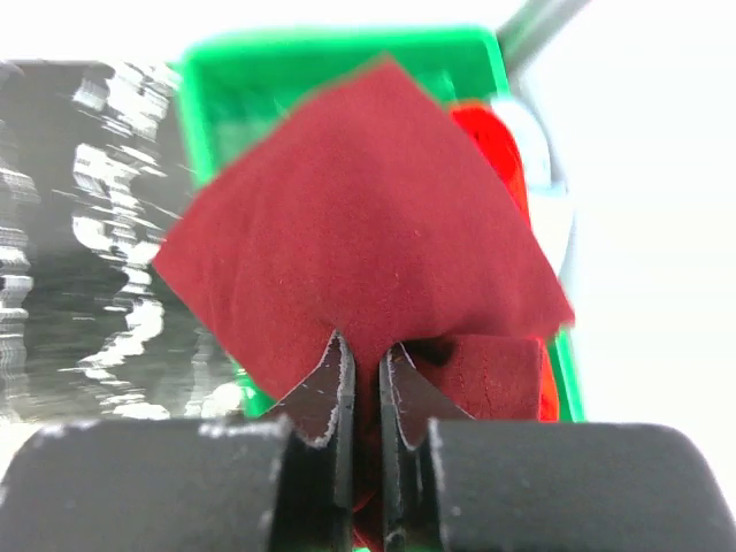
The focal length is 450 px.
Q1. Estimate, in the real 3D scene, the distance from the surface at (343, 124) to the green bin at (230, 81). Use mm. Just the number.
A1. 229

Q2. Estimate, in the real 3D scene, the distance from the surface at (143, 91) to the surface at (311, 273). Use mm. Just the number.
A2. 303

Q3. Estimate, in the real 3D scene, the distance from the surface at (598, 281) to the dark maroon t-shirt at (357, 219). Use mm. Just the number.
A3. 254

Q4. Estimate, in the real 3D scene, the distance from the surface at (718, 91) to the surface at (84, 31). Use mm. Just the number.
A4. 424

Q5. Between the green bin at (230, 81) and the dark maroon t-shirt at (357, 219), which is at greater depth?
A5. green bin

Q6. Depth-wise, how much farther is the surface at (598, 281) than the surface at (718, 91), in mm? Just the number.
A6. 98

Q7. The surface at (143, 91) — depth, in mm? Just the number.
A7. 351

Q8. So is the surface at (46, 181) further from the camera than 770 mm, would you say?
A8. No

